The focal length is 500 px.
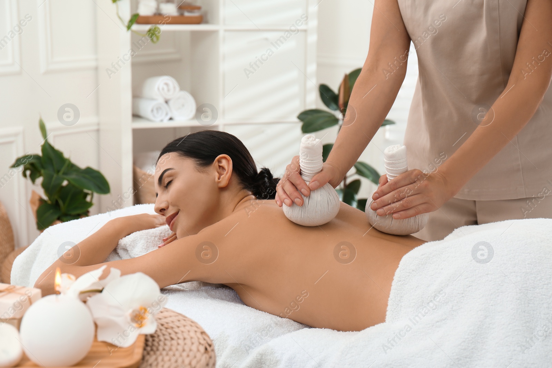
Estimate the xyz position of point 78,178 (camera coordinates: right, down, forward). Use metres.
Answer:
(-0.86, -0.02, 2.19)

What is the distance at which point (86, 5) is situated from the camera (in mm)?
2521

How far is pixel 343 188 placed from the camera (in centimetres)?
255

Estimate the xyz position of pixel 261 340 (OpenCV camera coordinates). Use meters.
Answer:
(-0.03, 0.32, 1.03)

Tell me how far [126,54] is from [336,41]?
143 centimetres

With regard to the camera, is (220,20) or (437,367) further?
(220,20)

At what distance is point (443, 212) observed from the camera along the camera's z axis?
137 cm

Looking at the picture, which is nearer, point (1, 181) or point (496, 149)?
point (496, 149)

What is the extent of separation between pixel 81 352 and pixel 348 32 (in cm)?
284

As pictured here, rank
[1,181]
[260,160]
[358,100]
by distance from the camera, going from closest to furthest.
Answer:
1. [358,100]
2. [1,181]
3. [260,160]

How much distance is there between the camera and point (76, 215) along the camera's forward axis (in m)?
2.30

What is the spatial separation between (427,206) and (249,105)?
5.91 ft

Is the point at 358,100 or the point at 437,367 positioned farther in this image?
the point at 358,100

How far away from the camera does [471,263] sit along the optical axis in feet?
3.00

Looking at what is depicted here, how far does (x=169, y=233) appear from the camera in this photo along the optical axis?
54.1 inches

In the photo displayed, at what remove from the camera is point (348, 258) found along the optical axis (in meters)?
1.08

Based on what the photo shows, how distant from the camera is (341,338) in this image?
969 mm

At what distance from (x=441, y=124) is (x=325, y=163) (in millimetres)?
371

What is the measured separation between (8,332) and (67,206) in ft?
5.55

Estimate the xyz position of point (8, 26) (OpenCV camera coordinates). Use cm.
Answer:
(-119, -71, 225)

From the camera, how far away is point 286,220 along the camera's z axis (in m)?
1.17

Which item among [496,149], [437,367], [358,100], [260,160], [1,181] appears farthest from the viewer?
[260,160]

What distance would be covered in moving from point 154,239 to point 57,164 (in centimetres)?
109
